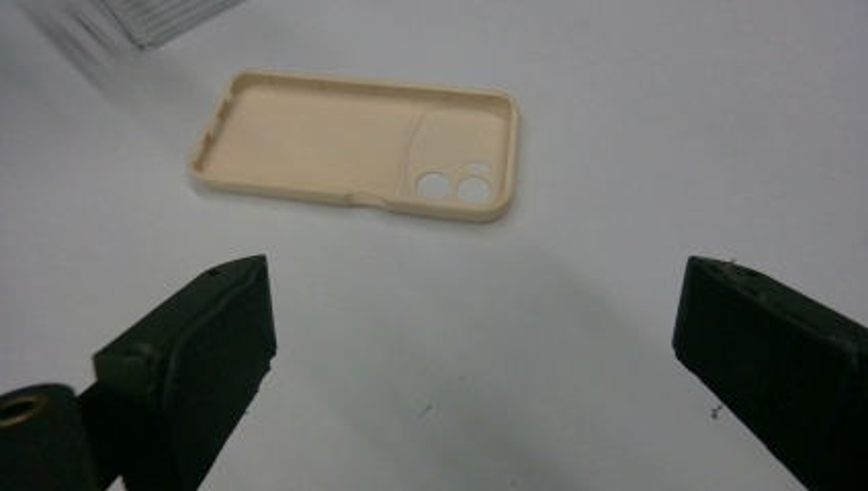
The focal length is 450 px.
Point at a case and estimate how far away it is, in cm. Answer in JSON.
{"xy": [359, 144], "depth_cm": 24.5}
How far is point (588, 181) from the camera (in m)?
0.229
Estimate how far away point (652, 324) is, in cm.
19.3
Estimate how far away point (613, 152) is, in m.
0.237
